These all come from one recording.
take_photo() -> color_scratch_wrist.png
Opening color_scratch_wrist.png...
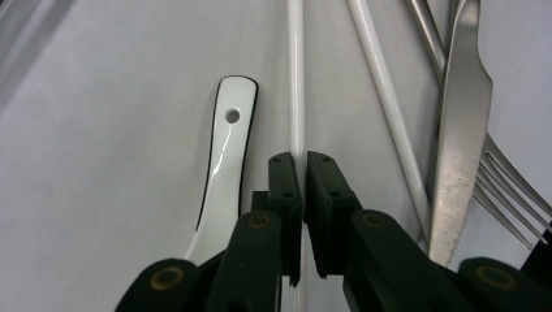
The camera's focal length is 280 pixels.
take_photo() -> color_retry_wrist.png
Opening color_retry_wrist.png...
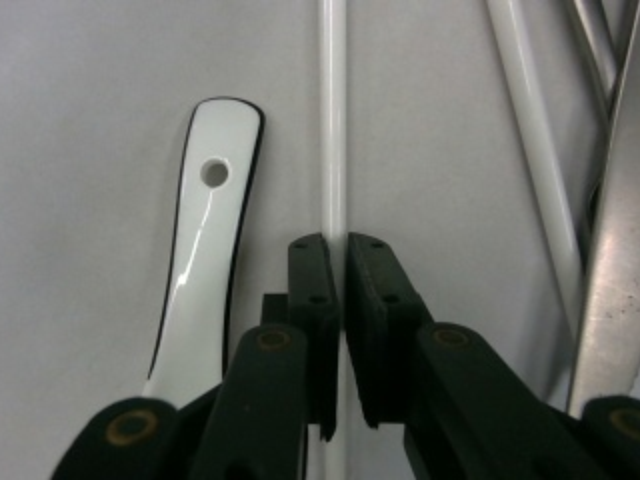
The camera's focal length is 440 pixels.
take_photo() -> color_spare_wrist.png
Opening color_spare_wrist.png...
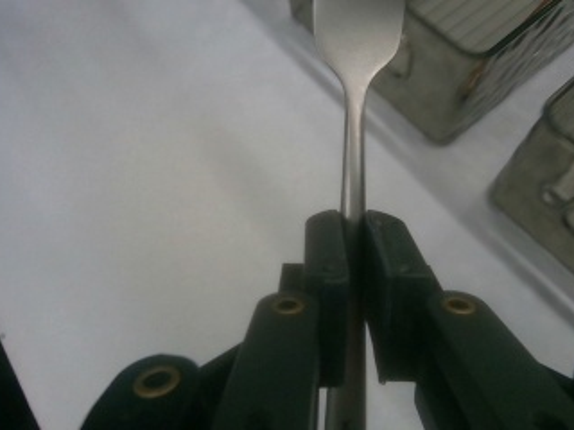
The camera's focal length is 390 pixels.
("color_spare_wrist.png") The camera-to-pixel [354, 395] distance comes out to 85 millimetres.
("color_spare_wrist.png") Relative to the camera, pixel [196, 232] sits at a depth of 232 millimetres.
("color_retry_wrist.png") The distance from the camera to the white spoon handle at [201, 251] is 97 millimetres.
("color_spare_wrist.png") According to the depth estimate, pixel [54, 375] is 216 millimetres from the camera.
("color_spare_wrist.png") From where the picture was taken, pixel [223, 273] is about 221 millimetres away.
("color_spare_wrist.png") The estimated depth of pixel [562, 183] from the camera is 155 millimetres.
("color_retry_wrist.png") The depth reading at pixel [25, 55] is 104 millimetres.
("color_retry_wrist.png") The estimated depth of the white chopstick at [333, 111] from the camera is 107 millimetres.
